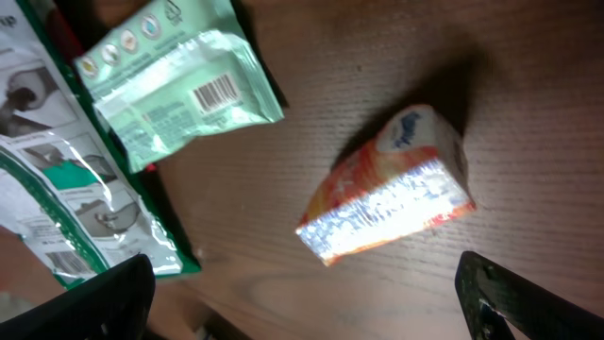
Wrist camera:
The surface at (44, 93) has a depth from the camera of 18.4 centimetres.
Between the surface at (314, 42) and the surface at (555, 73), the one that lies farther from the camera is the surface at (314, 42).
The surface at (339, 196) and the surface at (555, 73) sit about 9.5 centimetres from each other.
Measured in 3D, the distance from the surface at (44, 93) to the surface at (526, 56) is 25.1 centimetres.
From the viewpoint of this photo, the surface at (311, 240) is 13.7 centimetres away.
